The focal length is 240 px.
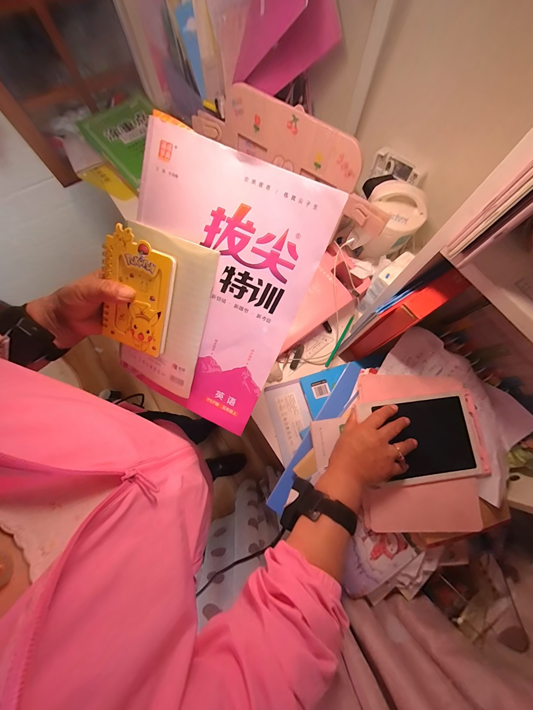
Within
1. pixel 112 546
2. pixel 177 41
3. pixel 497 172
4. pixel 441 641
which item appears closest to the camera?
pixel 112 546

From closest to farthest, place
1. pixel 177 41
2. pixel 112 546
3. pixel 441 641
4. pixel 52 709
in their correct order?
pixel 52 709
pixel 112 546
pixel 441 641
pixel 177 41

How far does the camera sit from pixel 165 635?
0.177m

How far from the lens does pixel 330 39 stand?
49.5 cm

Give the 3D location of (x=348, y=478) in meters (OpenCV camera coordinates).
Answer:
(0.114, 0.171, 0.339)

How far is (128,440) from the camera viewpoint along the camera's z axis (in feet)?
0.811

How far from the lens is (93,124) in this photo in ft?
2.285

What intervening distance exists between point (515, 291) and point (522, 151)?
0.444ft

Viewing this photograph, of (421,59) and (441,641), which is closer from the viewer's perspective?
(441,641)

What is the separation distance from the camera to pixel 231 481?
1235mm

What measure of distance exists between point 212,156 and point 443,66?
19.05 inches

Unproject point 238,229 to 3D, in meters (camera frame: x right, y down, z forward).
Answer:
(-0.029, -0.132, 0.256)

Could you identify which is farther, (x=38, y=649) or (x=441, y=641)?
(x=441, y=641)

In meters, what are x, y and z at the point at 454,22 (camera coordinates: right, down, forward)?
(0.285, -0.505, 0.371)

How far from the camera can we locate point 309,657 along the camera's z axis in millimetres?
215

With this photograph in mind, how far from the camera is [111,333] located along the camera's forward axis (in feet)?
1.012

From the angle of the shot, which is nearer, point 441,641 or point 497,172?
point 497,172

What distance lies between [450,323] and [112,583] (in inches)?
24.47

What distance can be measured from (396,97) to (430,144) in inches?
4.50

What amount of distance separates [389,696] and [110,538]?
1.218 ft

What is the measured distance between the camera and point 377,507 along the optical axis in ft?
1.316

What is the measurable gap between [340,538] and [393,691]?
17.0 cm

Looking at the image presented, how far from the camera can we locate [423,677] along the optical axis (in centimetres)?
29.9
